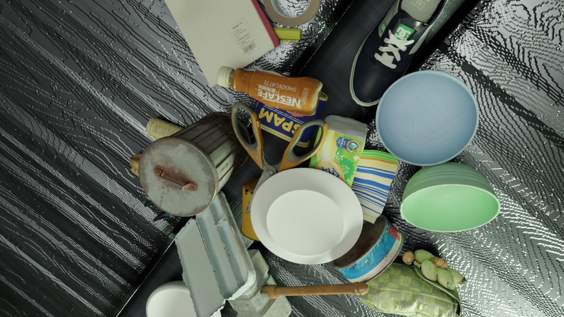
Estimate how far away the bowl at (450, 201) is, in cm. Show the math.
Opposite edges: (400, 202), (499, 202)
Real size ≈ 16.4 cm
Size in pixels = 499 - 400 = 99 px
Focal length ≈ 400 px
Depth = focal length × real size / size in pixels = 400 × 16.4 / 99 = 66.3 cm
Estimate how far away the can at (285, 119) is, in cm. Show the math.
Opposite edges: (254, 109), (323, 109)
Real size ≈ 12.0 cm
Size in pixels = 323 - 254 = 69 px
Depth = focal length × real size / size in pixels = 400 × 12.0 / 69 = 69.6 cm
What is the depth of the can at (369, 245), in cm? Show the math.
Opposite edges: (393, 225), (348, 281)
Real size ≈ 12.9 cm
Size in pixels = √((393 - 348)² + (281 - 225)²) = 72 px
Depth = focal length × real size / size in pixels = 400 × 12.9 / 72 = 71.7 cm
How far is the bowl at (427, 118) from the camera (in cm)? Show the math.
Opposite edges: (375, 118), (479, 118)
Real size ≈ 16.7 cm
Size in pixels = 479 - 375 = 104 px
Depth = focal length × real size / size in pixels = 400 × 16.7 / 104 = 64.2 cm
